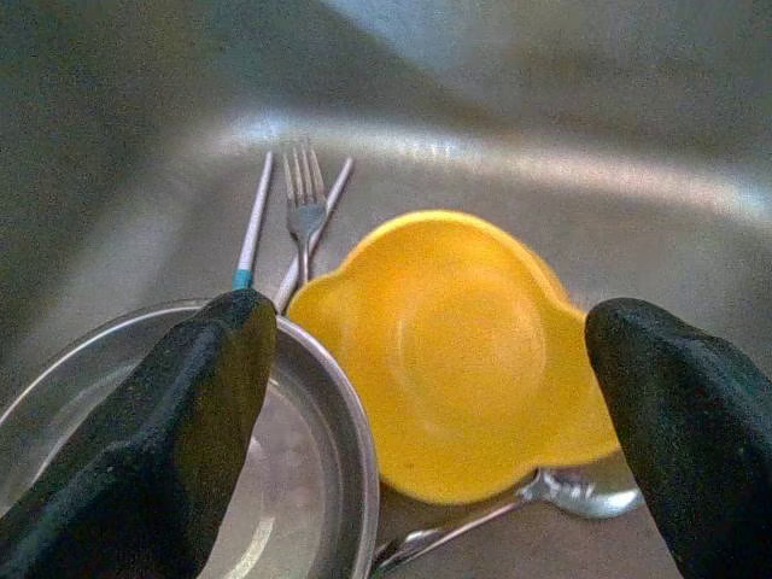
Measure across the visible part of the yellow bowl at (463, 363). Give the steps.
Real size ≈ 10.3 cm
Opposite edges: (383, 225), (527, 472)
Apparent size = sqrt((527 - 383)^2 + (472 - 225)^2) = 286 px
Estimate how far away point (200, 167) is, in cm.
27.4
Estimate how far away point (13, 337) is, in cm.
20.8
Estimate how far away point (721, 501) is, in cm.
6.3
